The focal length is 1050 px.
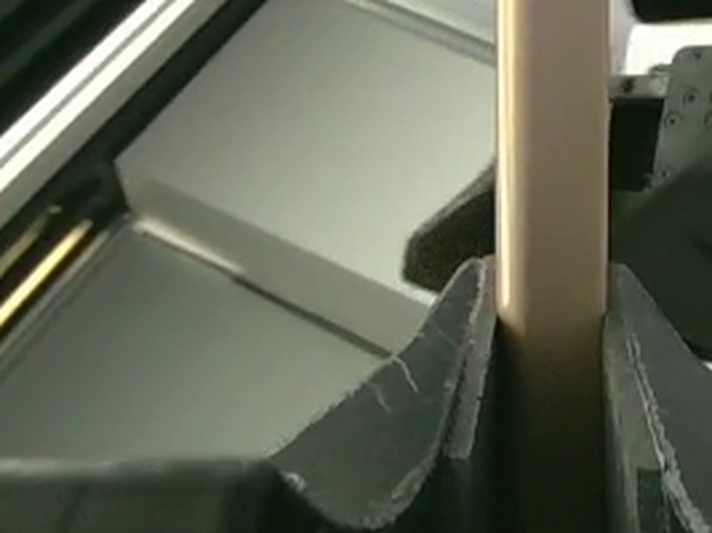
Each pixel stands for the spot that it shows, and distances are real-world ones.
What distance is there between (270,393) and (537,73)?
2842 millimetres

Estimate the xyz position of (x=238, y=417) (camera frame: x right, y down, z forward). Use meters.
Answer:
(-0.291, 0.386, 2.888)

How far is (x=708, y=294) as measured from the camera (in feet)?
0.822

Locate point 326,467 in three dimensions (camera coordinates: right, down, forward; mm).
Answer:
(-2, 15, 81)

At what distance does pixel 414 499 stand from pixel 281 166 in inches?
116.33

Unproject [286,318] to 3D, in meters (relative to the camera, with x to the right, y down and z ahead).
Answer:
(-0.182, 0.140, 3.048)

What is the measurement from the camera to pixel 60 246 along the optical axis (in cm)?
308.2

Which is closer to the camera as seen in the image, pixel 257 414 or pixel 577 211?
pixel 577 211

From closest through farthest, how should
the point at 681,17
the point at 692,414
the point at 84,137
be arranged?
the point at 692,414 → the point at 681,17 → the point at 84,137

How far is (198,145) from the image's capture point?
306.7cm

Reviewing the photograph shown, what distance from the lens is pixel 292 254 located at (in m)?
2.892

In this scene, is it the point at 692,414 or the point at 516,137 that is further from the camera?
the point at 516,137

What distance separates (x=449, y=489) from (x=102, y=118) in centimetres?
77.8

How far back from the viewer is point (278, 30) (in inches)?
130.51

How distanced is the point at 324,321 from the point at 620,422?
9.799 ft

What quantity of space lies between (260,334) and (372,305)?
1.157 ft

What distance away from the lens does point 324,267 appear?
2.845m

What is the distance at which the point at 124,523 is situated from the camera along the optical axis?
0.036m

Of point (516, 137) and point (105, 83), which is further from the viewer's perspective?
point (105, 83)

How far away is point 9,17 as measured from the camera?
2505 mm

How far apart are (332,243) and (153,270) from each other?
23.83 inches

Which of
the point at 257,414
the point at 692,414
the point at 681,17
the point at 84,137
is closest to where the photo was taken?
the point at 692,414

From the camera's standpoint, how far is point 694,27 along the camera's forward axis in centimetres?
34.2
